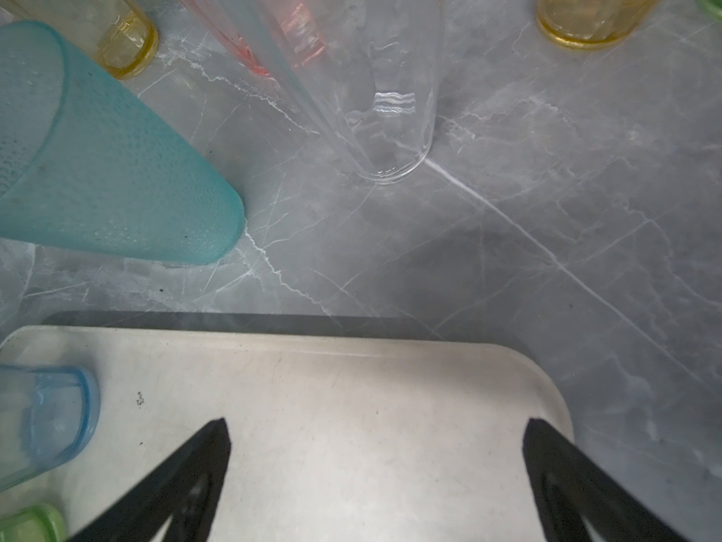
How much more remote from the camera is the spot at pixel <255, 288> than the spot at pixel <554, 349>?
Answer:
The camera's distance to the spot at pixel <255, 288> is greater than its distance to the spot at pixel <554, 349> by 5.3 centimeters.
Does the camera see the spot at pixel <361, 493> at a greater distance than the spot at pixel <130, 279>?
Answer:
no
Find the distance between the spot at pixel <415, 206> and the camera.
Answer:
The spot at pixel <415, 206> has a depth from the camera of 18.6 centimeters.
How far back from the lens is the spot at pixel <357, 345>?
Answer:
Along the camera's viewing axis, the spot at pixel <357, 345> is 17.2 centimeters out.
What distance separates the spot at pixel <255, 288> from the spot at pixel <130, 279>?
Answer:
The segment joining the spot at pixel <255, 288> and the spot at pixel <130, 279> has a length of 10.7 centimeters.
